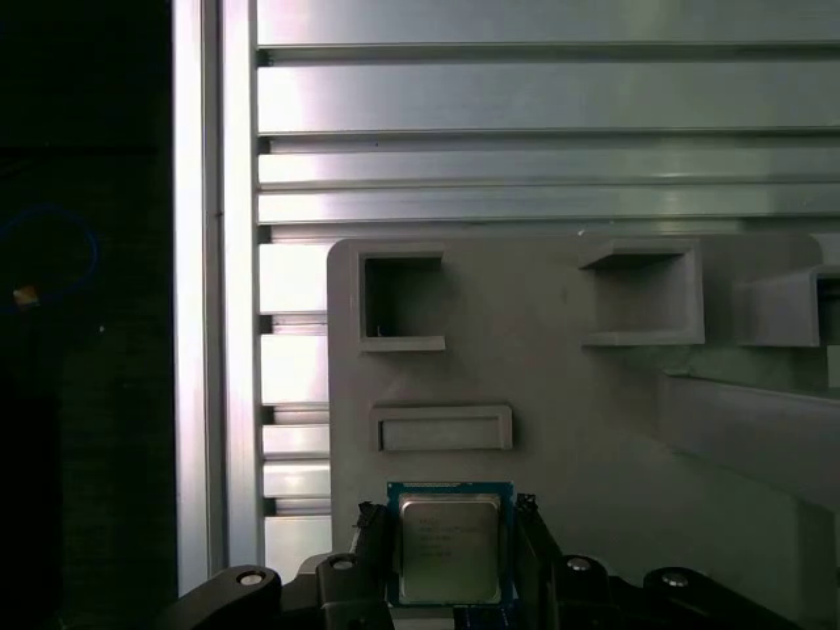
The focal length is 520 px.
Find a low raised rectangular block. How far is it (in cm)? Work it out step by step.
Position in the image: (442, 428)
Endpoints: (377, 428), (512, 428)
Apparent span = 512 - 377 = 135 px
Actual span: about 5.5 cm
Distance = focal length * actual span / apparent span = 520 * 5.5 / 135 = 21.2 cm
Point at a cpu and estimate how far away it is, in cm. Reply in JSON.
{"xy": [446, 549], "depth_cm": 14.8}
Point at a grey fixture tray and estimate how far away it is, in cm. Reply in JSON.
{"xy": [578, 408], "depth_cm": 22.3}
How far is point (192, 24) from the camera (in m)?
0.230
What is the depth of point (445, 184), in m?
0.232
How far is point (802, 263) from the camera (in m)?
0.228
